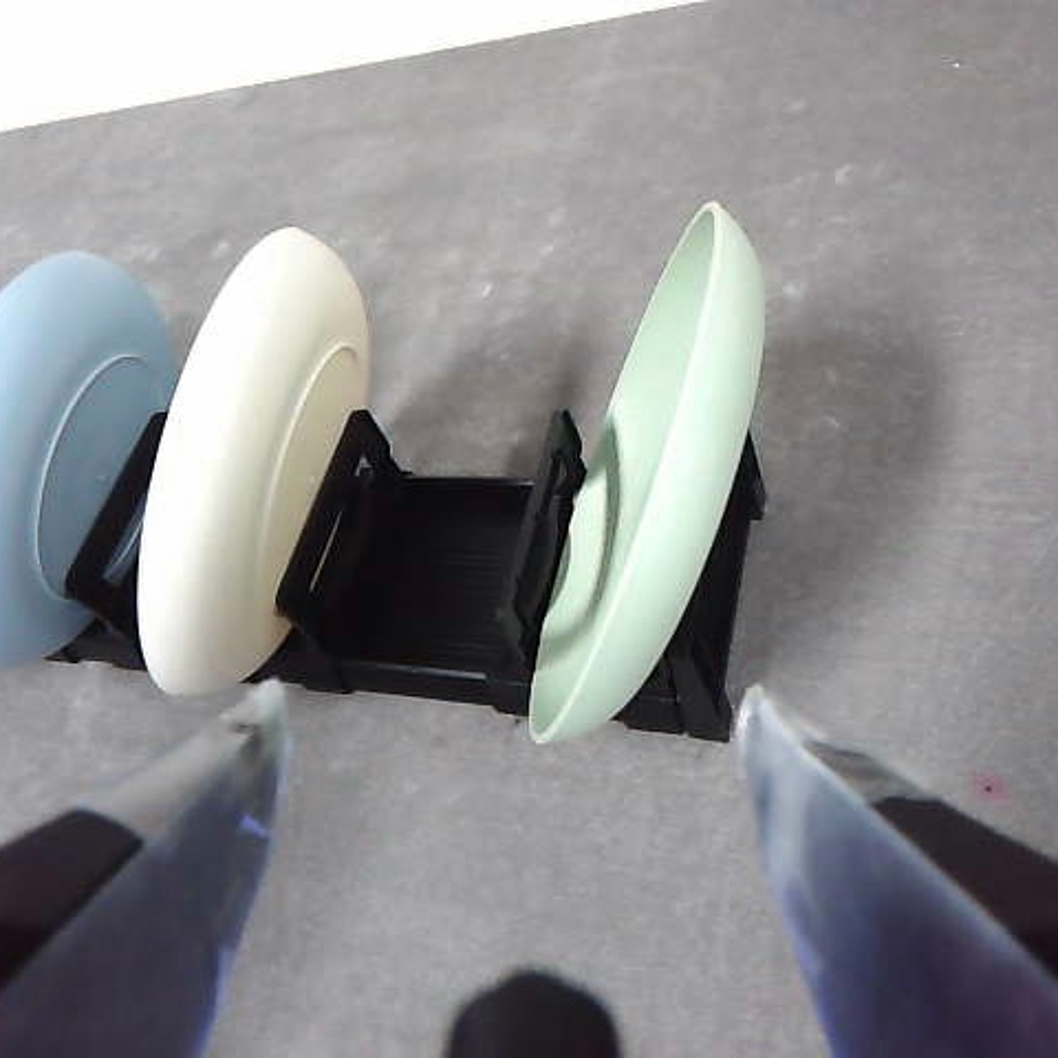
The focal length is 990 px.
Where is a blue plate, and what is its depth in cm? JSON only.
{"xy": [56, 380], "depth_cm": 42.5}
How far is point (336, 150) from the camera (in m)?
0.731
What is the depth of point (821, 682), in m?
0.394
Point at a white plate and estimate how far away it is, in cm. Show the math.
Pixel: (272, 384)
Opposite edges: (171, 690), (323, 243)
Apparent size = sqrt((323 - 171)**2 + (690 - 243)**2) = 472 px
True size ~ 18.1 cm
Depth = focal length * true size / apparent size = 990 * 18.1 / 472 = 38.0 cm
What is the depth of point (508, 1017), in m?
0.364
